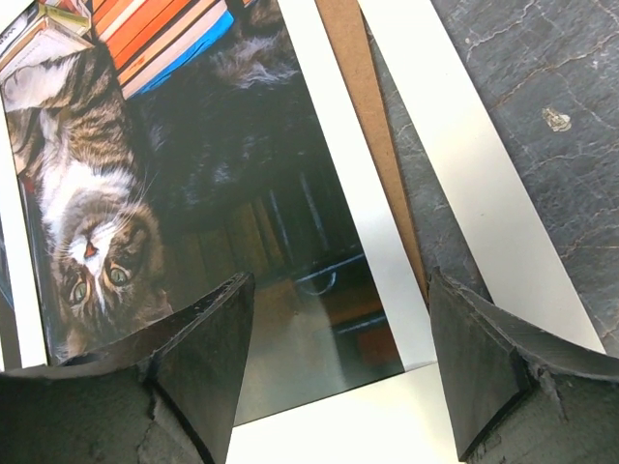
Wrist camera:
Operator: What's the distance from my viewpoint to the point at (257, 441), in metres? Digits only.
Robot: 0.182
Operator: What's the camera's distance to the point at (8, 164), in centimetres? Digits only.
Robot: 30.5
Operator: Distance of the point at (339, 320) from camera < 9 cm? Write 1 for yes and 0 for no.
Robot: 0
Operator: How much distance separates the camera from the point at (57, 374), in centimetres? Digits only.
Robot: 6.2
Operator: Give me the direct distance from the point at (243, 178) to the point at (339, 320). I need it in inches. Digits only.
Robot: 3.2
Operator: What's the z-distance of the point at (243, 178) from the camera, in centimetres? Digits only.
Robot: 19.8
